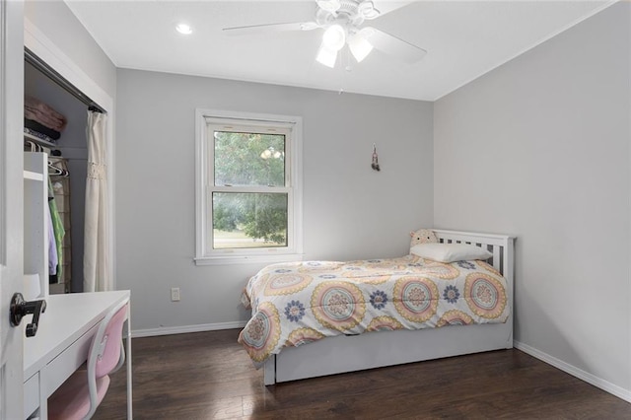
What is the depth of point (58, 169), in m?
2.549
